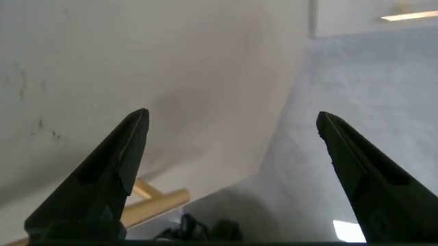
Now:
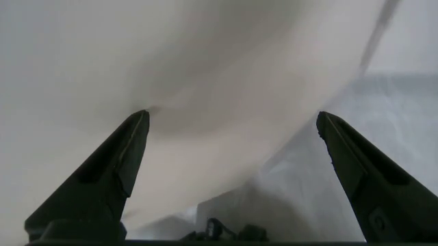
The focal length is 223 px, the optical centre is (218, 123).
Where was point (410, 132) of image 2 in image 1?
[357, 90]
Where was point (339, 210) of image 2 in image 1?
[303, 160]
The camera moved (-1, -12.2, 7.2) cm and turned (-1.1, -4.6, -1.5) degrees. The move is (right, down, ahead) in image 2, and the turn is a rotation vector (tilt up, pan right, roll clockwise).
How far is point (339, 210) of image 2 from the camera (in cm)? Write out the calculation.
In image 1: (303, 160)
Lens distortion: small
Corrected for the turn = (303, 160) rotated by (1.1, 4.6, 1.5) degrees = (323, 159)
Disparity in y = 159 - 210 = -51 px
Pixels from centre = 159 - 123 = 36 px
Depth = (focal length * move down - pixels from centre * move ahead) / disparity = (223 * (-12.2) - 36 * 7.2) / (-51) = (-2720.6 - 259.2) / (-51) = -2979.8 / (-51) = 58.4 cm
